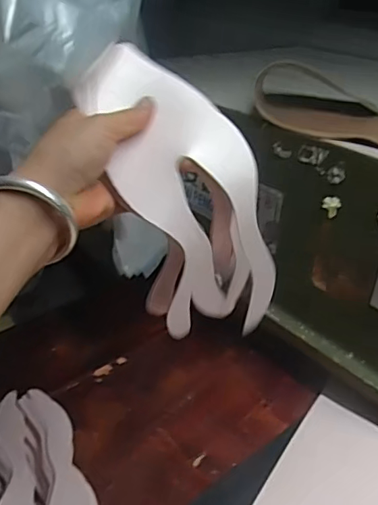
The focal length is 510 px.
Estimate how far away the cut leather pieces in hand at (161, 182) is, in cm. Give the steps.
Edge pixels: (142, 52), (243, 333)
Actual span ~ 22.9 cm
Span in the image = sqrt((243 - 142)**2 + (333 - 52)**2) = 299 px
Distance from the camera = focal length * actual span / span in the image = 510 * 22.9 / 299 = 39.1 cm
